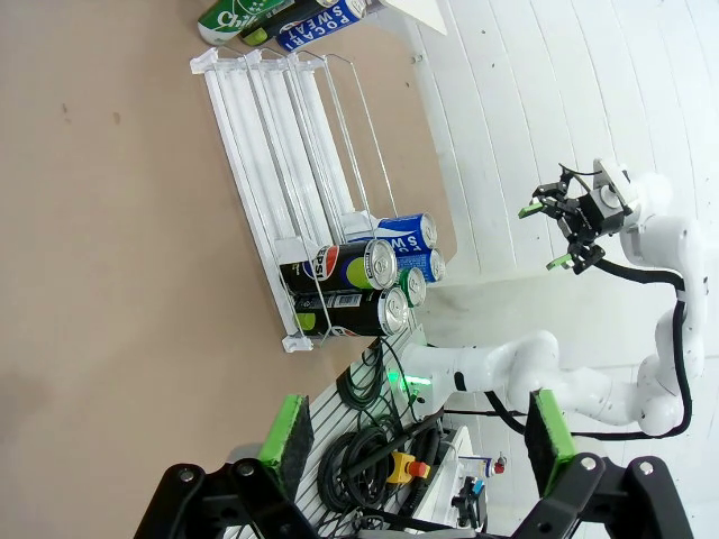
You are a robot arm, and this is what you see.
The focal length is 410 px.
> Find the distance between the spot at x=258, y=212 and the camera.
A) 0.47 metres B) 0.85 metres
A
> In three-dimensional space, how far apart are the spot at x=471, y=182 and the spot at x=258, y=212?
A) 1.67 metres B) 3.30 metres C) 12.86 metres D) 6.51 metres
A
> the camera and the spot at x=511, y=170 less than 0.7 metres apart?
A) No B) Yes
A
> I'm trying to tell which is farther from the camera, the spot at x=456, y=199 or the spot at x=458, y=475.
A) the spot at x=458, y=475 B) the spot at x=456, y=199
B
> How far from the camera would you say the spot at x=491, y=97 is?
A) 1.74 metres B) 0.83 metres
A
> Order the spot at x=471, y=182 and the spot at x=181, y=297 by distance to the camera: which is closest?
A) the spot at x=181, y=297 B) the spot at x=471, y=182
A
